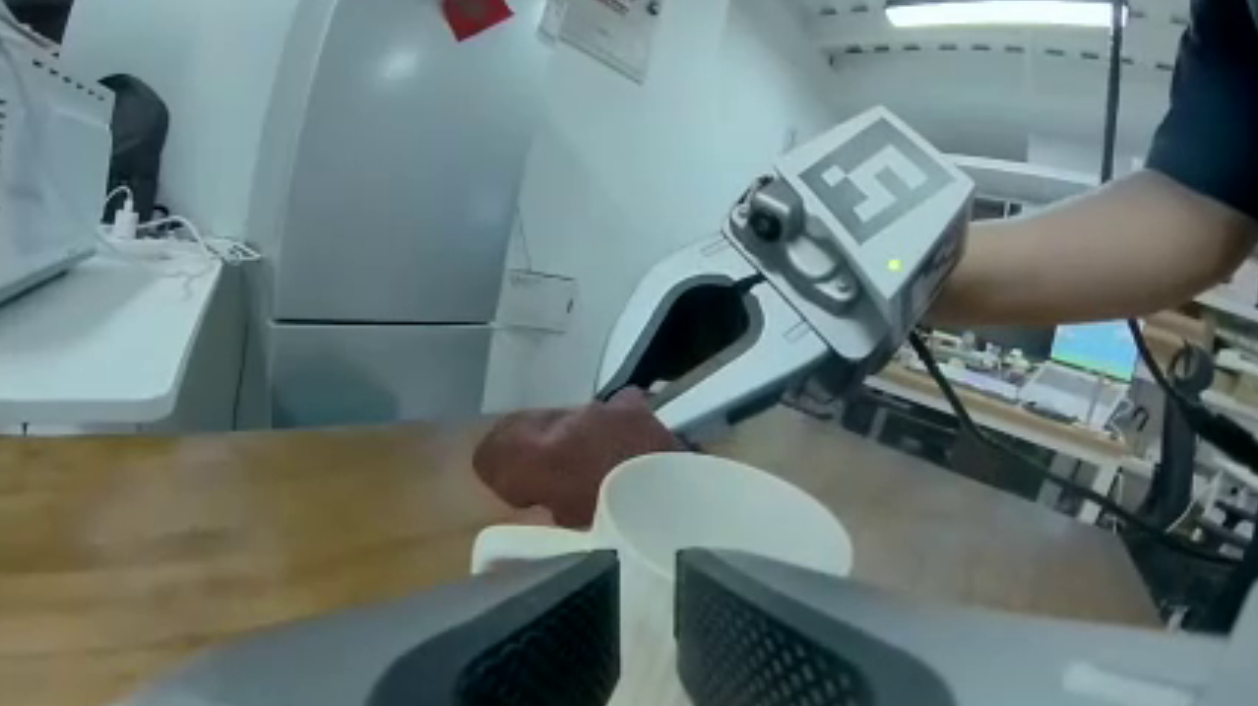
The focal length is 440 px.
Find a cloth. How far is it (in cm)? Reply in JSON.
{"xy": [559, 447], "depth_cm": 16.7}
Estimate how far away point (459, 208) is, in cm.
85.7
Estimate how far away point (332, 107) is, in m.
0.63
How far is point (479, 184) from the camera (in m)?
0.87
